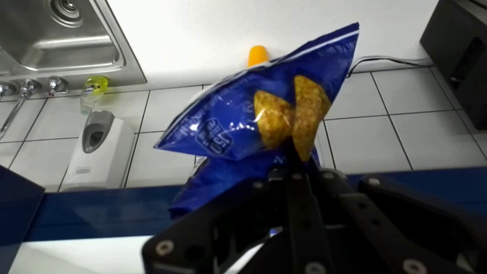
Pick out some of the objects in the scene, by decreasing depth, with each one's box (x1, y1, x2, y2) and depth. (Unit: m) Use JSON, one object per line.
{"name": "metal faucet", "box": [0, 81, 17, 99], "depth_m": 1.009}
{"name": "stainless steel sink", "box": [0, 0, 146, 89], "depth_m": 0.997}
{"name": "metal faucet", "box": [0, 79, 41, 140], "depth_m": 0.994}
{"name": "metal faucet", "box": [48, 76, 69, 97], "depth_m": 0.985}
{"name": "clear yellow soap bottle", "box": [81, 75, 108, 115], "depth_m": 0.962}
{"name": "orange bottle", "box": [248, 45, 269, 67], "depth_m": 0.873}
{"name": "white soap dispenser", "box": [60, 111, 134, 191], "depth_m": 0.772}
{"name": "black microwave", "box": [420, 0, 487, 130], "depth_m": 0.735}

